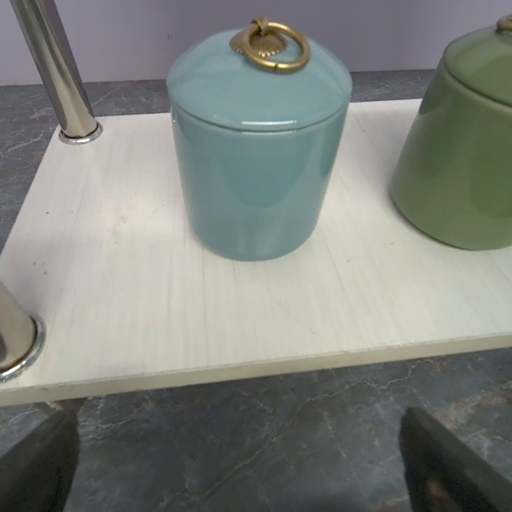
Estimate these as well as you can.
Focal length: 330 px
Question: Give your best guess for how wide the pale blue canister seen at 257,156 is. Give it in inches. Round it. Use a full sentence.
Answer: The width across the pale blue canister seen at 257,156 works out to 3 inches.

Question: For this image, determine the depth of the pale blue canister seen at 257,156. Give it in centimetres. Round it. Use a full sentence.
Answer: The pale blue canister seen at 257,156 has a depth from the camera of 12 centimetres.

